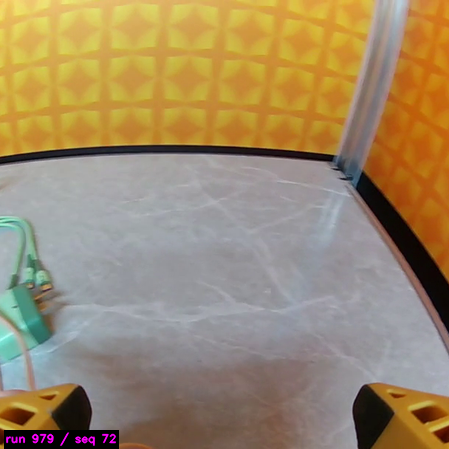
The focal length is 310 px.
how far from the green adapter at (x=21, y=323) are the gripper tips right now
about 15.4cm

